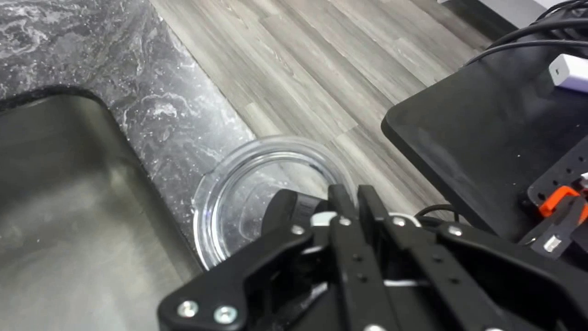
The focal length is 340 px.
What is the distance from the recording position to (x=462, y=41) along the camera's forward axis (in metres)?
1.670

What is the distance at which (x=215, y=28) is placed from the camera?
1514 mm

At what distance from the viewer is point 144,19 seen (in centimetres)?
30.9

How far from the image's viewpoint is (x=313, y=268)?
0.123 metres

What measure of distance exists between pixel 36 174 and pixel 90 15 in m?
0.167

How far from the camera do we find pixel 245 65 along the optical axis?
4.627ft

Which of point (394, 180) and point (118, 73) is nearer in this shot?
point (118, 73)

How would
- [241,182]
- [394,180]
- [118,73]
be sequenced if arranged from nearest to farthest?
1. [241,182]
2. [118,73]
3. [394,180]

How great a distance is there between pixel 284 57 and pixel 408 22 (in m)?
0.711

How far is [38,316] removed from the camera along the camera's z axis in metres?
0.300

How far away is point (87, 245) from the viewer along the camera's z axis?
333 mm

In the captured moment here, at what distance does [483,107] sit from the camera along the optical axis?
344 mm

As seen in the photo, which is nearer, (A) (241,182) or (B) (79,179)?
(A) (241,182)

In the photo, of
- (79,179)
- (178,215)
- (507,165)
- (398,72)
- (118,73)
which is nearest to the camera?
(178,215)

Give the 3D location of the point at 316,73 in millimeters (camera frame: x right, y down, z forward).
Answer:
(97, -397, 1436)

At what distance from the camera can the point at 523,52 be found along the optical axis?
403 mm

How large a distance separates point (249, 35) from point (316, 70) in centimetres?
35.1

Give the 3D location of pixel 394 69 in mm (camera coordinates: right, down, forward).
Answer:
(450, -436, 1504)

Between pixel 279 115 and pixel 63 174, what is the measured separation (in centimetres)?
98.8

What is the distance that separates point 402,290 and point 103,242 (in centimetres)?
32.9

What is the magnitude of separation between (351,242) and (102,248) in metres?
0.312

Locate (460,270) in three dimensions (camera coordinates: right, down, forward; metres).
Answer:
(0.046, 0.028, 0.092)
